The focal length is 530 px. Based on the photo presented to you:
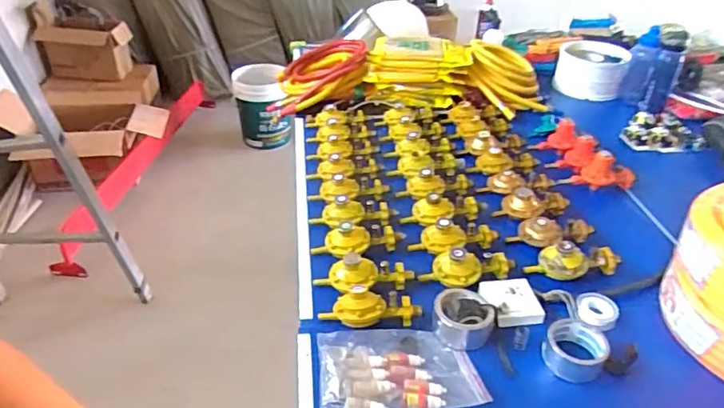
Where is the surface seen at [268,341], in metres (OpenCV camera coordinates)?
(-0.327, 0.477, 1.858)

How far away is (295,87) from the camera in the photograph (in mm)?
1633

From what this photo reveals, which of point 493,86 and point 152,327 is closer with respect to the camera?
point 493,86

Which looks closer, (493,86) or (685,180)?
(685,180)

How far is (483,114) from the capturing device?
1551 millimetres

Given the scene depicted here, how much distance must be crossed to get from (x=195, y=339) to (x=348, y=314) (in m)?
1.198

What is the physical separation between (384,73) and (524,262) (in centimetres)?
80.7

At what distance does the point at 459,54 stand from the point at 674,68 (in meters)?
0.634

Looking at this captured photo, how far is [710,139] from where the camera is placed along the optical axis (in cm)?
148.9

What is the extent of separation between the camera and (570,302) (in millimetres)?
938

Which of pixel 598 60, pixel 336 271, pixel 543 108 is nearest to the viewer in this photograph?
pixel 336 271

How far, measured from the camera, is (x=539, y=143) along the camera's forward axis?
4.707 ft

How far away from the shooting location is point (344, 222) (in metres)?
1.072

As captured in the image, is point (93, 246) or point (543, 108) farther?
point (93, 246)

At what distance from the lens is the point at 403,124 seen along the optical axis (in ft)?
4.716

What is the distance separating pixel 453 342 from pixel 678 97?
1.283 m

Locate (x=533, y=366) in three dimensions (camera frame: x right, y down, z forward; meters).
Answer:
(0.270, 0.255, 0.841)

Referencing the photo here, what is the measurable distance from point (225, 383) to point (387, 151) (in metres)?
0.993

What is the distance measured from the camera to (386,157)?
1.344 meters

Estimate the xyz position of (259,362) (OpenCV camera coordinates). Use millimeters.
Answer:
(-348, 535, 1811)

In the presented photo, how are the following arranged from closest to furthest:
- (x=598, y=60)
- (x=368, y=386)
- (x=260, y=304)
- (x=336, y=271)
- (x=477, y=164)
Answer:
(x=368, y=386) < (x=336, y=271) < (x=477, y=164) < (x=598, y=60) < (x=260, y=304)

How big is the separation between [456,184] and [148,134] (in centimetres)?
192.7

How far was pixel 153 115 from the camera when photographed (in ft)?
8.985
